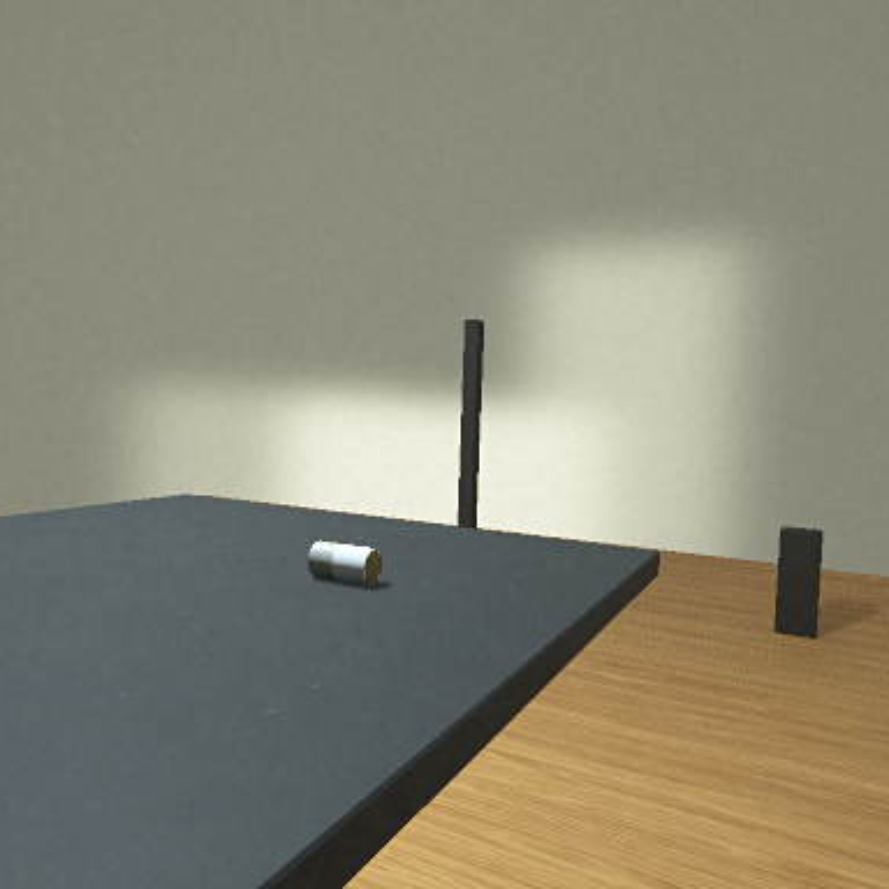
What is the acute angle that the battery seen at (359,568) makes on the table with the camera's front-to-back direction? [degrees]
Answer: 66°
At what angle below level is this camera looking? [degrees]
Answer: 3°
